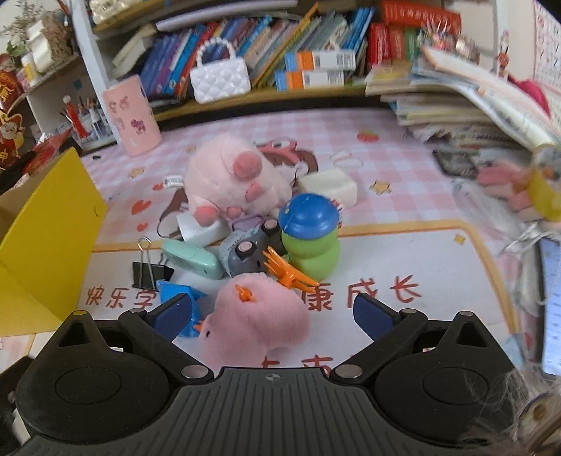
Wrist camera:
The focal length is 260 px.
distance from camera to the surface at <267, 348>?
It's roughly 15.8 centimetres from the lens.

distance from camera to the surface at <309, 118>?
It's roughly 46.0 centimetres from the lens.

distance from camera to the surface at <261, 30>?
It's roughly 44.3 centimetres from the lens.

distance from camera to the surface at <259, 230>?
It's roughly 20.8 centimetres from the lens.

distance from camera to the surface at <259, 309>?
It's roughly 15.2 centimetres from the lens.

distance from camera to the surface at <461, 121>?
It's roughly 29.2 centimetres from the lens.

